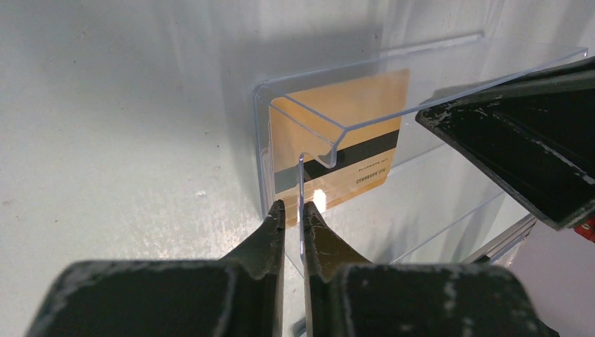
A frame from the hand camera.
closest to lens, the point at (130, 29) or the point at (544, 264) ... the point at (130, 29)
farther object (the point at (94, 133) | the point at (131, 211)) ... the point at (131, 211)
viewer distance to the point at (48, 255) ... 12.2 cm
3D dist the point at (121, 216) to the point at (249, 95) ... 7.8 cm
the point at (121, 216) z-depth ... 13.2 cm
